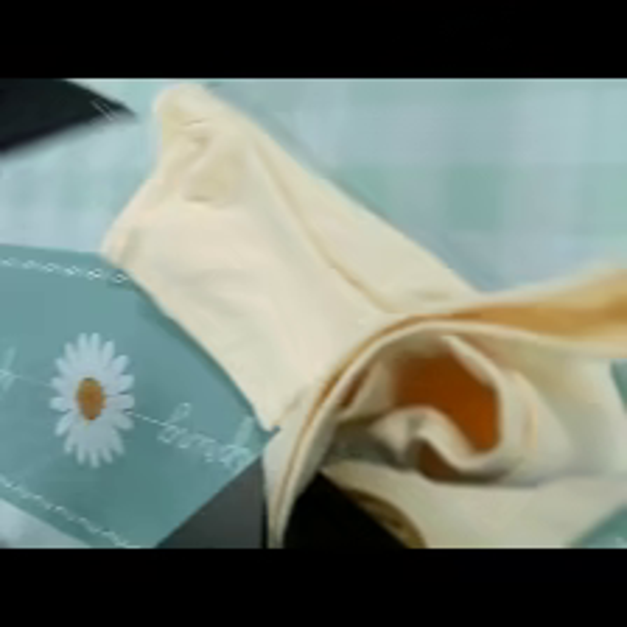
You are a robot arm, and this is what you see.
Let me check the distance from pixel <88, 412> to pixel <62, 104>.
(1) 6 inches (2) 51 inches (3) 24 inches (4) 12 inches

4

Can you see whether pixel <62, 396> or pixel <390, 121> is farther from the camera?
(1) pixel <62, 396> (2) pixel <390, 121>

1

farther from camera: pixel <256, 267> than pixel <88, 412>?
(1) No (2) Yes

1

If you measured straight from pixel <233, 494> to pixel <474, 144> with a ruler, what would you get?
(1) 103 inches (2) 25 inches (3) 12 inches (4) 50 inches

3

